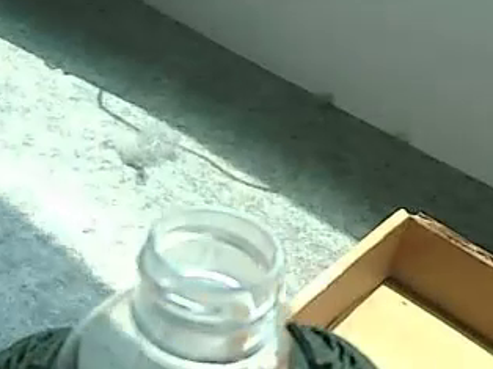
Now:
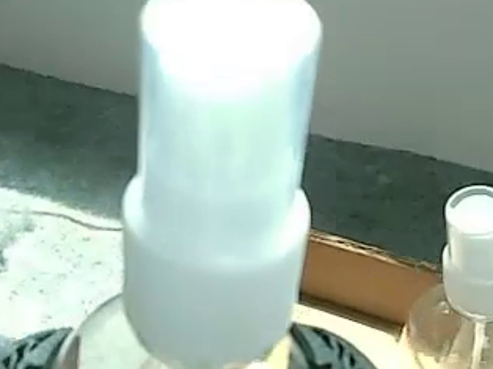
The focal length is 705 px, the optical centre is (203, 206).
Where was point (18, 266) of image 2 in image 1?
[155, 184]
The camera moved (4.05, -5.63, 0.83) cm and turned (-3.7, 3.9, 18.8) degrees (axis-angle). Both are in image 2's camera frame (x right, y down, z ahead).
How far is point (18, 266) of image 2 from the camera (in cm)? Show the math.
In image 1: (155, 184)
Lens distortion: small
Without the rotation = (155, 184) rotated by (3.7, -3.9, -18.8) degrees = (95, 163)
Disparity in y = 163 − 266 = -103 px
Pixels from centre = 163 − 206 = -43 px
Depth = (focal length × move down − pixels from centre × move ahead) ÷ disparity = (705 × (-5.63) − (-43) × 0.83) ÷ (-103) = (-3969.15 − (-35.69)) ÷ (-103) = -3933.46 ÷ (-103) = 38.2 cm
